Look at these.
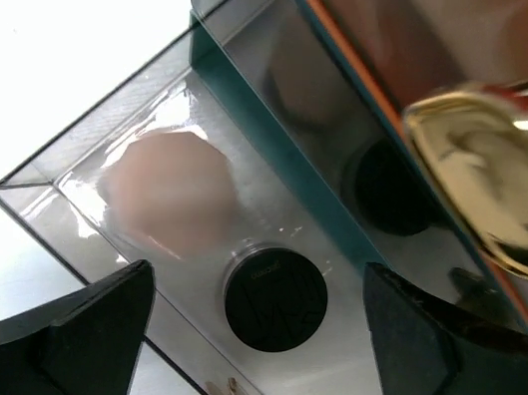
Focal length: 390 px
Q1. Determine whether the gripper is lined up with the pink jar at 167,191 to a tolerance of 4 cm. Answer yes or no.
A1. no

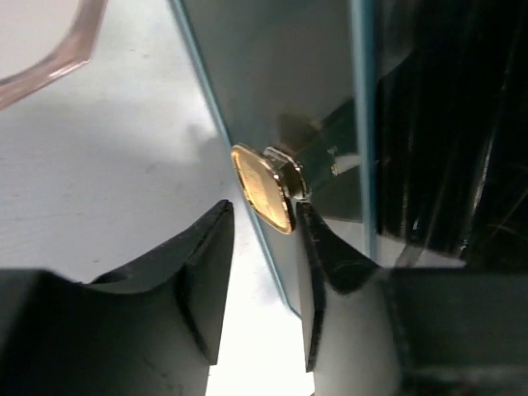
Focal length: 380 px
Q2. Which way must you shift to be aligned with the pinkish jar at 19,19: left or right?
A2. left

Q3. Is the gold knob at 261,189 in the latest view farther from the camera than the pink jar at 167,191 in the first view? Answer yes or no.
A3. no

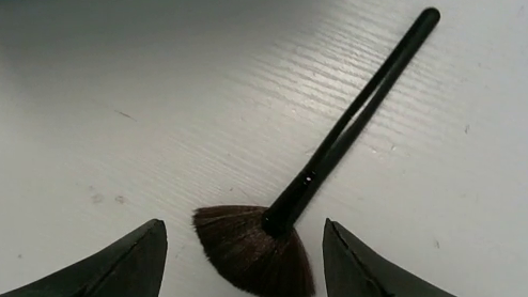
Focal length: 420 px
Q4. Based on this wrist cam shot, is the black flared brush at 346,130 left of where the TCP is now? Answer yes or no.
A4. no

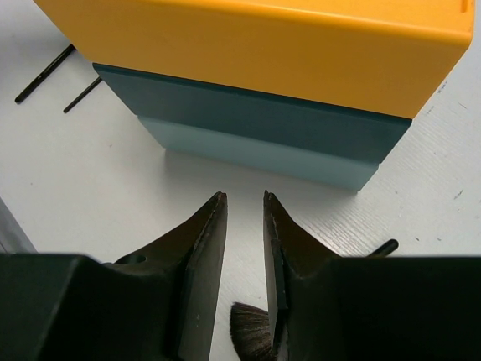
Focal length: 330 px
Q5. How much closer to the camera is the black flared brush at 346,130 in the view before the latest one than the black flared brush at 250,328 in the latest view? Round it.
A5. 8 cm

